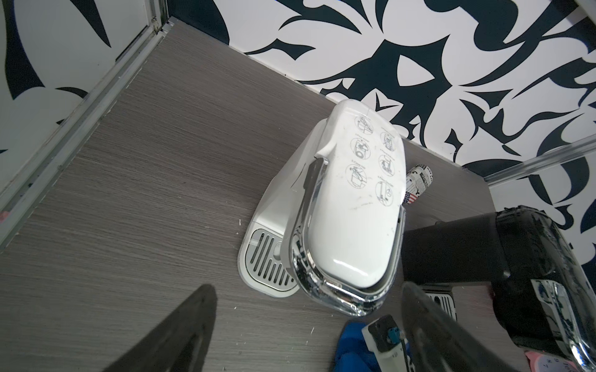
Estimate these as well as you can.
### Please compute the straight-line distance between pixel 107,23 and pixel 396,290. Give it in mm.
720 mm

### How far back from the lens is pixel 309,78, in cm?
57.6 cm

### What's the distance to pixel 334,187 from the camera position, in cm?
17.1 cm

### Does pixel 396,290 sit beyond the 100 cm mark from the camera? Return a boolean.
False

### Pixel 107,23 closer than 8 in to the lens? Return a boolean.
False

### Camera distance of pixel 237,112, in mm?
441 mm

